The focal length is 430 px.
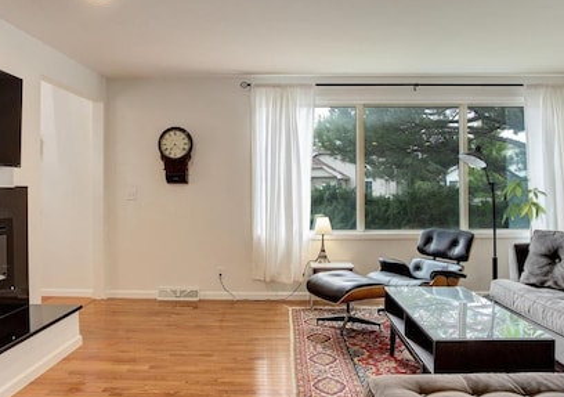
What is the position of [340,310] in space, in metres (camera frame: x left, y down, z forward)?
(-0.56, 1.07, 4.09)

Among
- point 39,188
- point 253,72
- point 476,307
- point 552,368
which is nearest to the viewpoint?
point 552,368

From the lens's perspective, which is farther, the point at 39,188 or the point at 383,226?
the point at 383,226

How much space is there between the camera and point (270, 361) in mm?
2771

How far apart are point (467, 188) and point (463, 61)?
1.36 meters

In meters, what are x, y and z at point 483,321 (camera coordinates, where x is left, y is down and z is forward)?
(-1.10, 0.67, 2.32)

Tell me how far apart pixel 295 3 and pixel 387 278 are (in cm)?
222

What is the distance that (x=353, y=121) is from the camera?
4.65 metres

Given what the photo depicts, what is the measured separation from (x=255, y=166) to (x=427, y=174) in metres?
1.86

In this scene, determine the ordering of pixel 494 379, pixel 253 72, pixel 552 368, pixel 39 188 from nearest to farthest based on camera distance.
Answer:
pixel 494 379, pixel 552 368, pixel 39 188, pixel 253 72

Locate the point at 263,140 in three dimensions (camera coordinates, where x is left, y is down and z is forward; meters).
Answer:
(0.19, -0.58, 4.40)

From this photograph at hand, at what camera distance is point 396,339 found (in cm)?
313

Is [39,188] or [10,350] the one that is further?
[39,188]

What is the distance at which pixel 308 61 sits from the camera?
3980 mm

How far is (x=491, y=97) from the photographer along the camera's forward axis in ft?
15.0

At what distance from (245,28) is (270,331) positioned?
2.31 m

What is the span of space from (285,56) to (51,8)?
1.80 m

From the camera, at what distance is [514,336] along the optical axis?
206 cm

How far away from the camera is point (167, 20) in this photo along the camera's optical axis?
3.02 meters

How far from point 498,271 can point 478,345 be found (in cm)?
291

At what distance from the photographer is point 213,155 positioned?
178 inches

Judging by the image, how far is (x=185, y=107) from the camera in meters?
4.53
